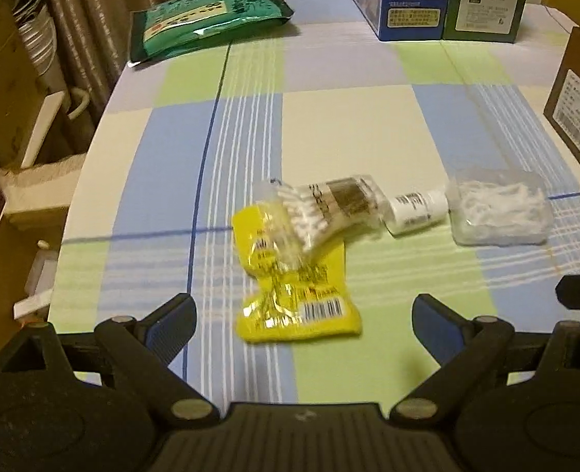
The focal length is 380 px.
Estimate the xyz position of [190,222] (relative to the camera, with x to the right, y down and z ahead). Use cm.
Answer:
(-8.0, -1.0, 30.3)

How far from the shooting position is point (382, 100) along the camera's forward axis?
37.5 centimetres

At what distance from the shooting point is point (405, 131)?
347 millimetres

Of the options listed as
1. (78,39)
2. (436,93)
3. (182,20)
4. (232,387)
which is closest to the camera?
(232,387)

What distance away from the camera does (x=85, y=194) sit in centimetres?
32.6

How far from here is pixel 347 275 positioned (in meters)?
0.270

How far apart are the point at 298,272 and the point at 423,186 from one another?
0.136 m

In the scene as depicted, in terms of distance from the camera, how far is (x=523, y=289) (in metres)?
0.248

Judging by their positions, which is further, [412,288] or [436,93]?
[436,93]

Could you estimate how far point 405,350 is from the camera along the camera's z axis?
23.4 cm

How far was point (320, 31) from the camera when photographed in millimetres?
464

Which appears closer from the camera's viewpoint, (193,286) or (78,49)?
(193,286)

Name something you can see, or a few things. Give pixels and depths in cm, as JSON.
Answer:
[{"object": "yellow packet", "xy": [295, 284], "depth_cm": 25.4}]

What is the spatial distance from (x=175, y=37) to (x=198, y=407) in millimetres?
479

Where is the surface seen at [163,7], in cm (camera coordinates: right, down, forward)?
(-19.1, -32.9, 47.0)

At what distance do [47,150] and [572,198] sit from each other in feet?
4.030

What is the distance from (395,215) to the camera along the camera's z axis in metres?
0.271

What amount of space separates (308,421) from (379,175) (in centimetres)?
28.1
